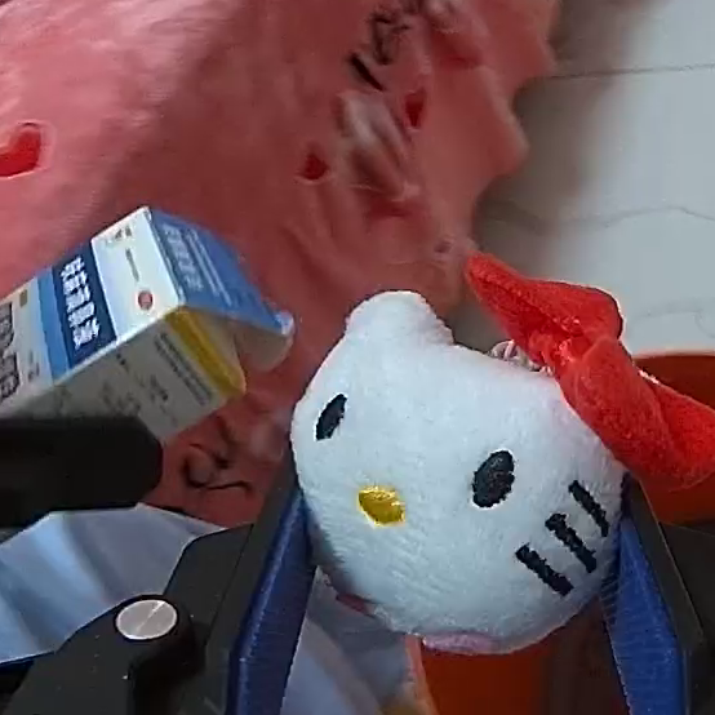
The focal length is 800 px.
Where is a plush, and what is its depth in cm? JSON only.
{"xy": [457, 476], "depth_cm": 10.3}
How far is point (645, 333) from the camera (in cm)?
78.8
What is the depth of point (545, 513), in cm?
10.0
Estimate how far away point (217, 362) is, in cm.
13.9
